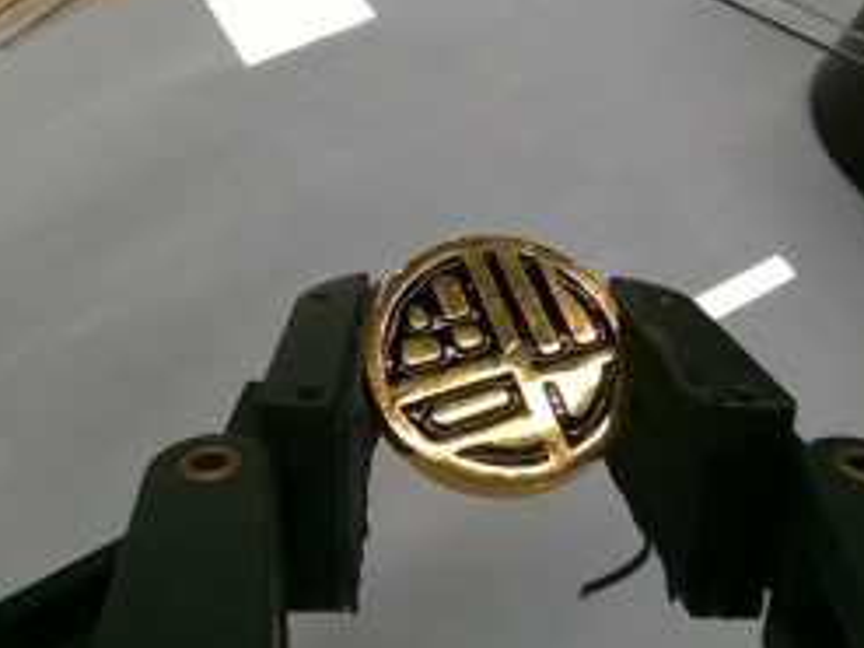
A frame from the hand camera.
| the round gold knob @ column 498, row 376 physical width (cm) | 2.8 |
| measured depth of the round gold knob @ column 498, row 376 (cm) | 8.1 |
